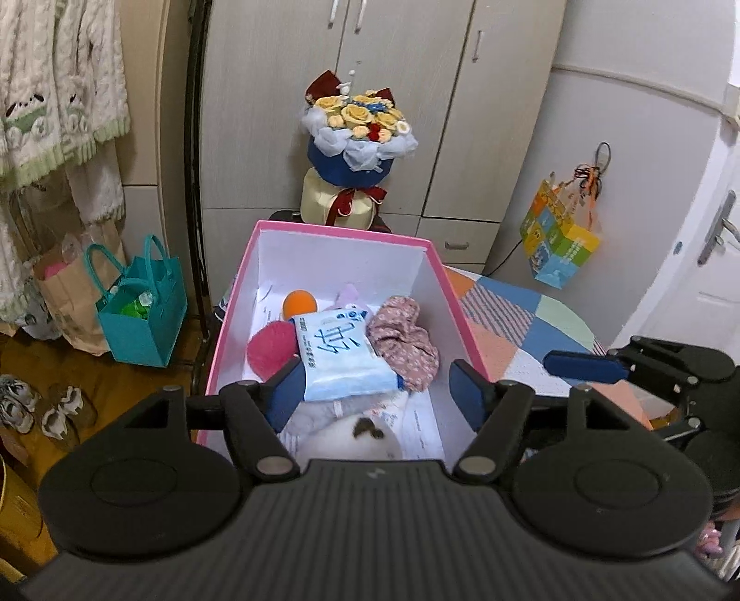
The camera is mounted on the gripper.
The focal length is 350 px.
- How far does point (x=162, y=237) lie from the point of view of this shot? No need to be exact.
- 103cm
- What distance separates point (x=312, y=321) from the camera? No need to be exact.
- 34cm
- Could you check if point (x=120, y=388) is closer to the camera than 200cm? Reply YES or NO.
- YES
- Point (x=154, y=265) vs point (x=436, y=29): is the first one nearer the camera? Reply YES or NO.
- NO
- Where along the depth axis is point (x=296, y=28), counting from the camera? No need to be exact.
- 68cm
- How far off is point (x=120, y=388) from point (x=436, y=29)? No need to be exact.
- 149cm
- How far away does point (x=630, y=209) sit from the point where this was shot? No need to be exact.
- 68cm
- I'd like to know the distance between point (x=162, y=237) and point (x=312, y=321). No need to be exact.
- 99cm
